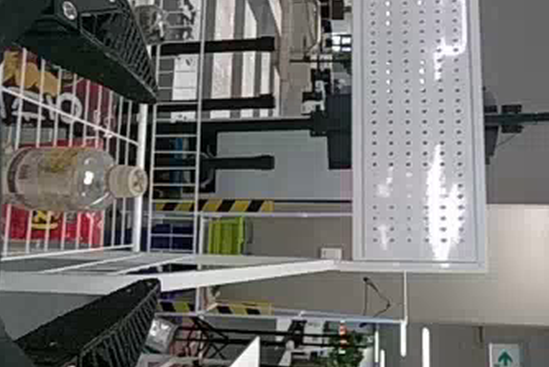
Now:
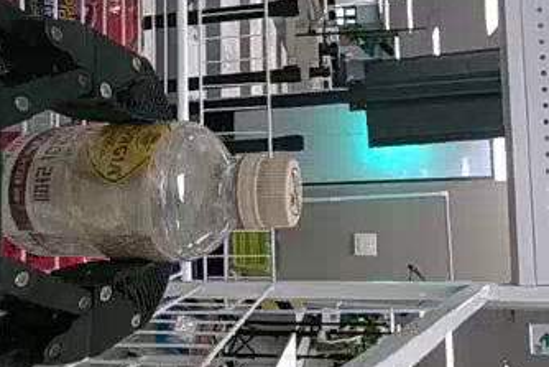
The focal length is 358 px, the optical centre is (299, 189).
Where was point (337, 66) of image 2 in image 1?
[330, 91]
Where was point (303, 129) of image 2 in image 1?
[276, 150]
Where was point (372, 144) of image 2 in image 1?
[331, 166]
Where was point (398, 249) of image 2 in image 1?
hidden
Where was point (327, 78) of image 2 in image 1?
[319, 102]
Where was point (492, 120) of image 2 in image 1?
hidden
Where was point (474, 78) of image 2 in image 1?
hidden
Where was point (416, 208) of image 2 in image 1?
hidden
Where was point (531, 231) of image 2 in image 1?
[361, 224]
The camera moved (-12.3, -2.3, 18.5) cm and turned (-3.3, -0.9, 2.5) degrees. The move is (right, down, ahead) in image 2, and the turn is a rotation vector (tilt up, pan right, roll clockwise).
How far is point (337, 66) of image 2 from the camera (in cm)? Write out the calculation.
In image 1: (330, 91)
Lens distortion: small
Corrected for the turn = (330, 91) rotated by (3.3, 0.9, -2.5) degrees = (331, 67)
Parallax in x = 331 − 337 = -6 px, too small to triangulate
Estimated depth ≈ 845.5 cm
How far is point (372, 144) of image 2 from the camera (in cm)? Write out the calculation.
In image 1: (331, 166)
Lens distortion: small
Corrected for the turn = (331, 166) rotated by (3.3, 0.9, -2.5) degrees = (335, 144)
Parallax in x = 335 − 372 = -37 px
Pixels from centre = 335 − 299 = 36 px
Depth = (focal length × move right − pixels from centre × move ahead) / parallax = (358 × (-12.3) − 36 × 18.5) / (-37) = (-4403.4 − 666) / (-37) = -5069.4 / (-37) = 137.0 cm
